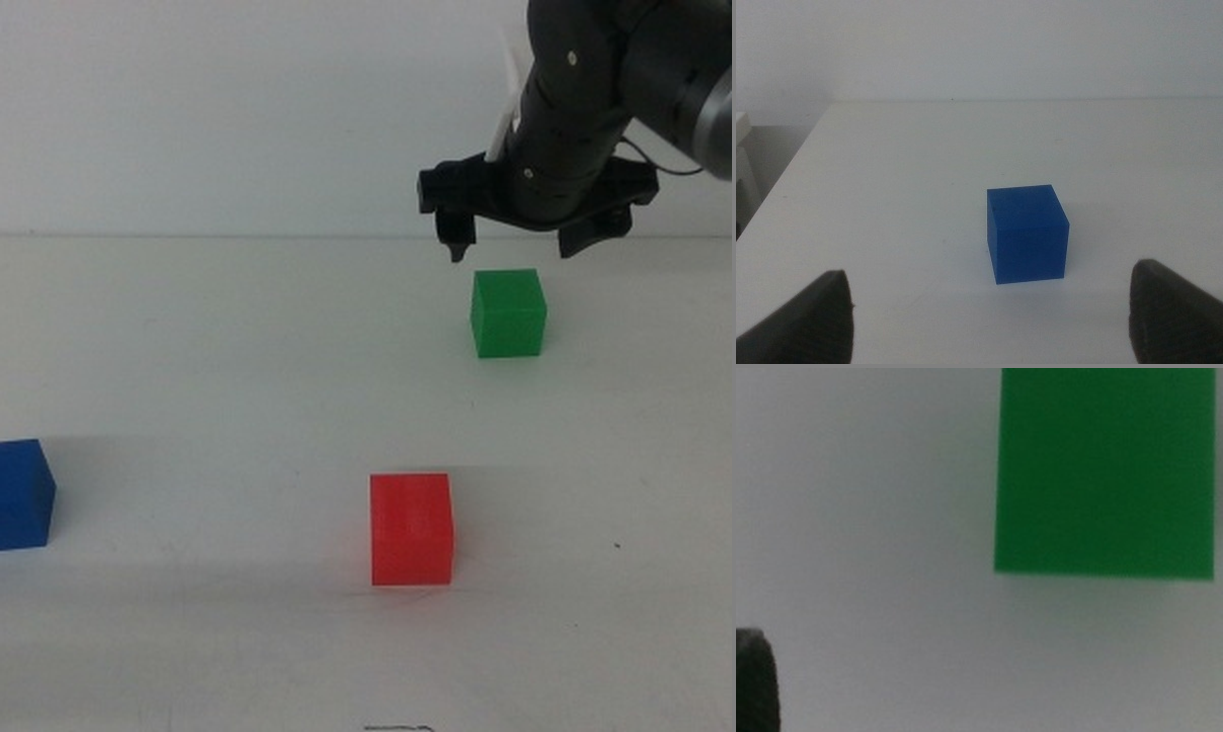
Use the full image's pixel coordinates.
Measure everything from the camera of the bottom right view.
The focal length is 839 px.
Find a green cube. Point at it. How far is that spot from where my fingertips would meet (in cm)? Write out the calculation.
Where the fingertips would meet: at (1032, 690), depth ~ 11.9 cm
Green cube: at (1106, 467), depth ~ 18.7 cm
Ahead = object depth - fingertip depth = 18.7 - 11.9 = 6.8 cm
Right of the fingertips ~ 2.0 cm
Down from the fingertips ~ -3.1 cm
Straight-line distance = sqrt(ahead**2 + right**2 + down**2) = sqrt(6.8**2 + 2.0**2 + (-3.1)**2) = 7.7 cm
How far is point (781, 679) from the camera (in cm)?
23.9
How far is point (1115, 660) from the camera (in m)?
0.24
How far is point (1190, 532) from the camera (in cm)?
18.8
